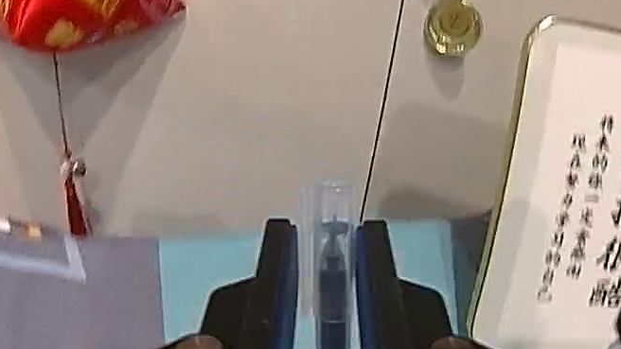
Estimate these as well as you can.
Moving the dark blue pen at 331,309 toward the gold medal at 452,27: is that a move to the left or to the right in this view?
right

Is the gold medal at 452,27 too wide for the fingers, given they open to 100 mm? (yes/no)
no

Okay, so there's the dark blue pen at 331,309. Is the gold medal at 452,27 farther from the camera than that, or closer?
farther

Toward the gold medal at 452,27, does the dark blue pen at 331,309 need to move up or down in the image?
up

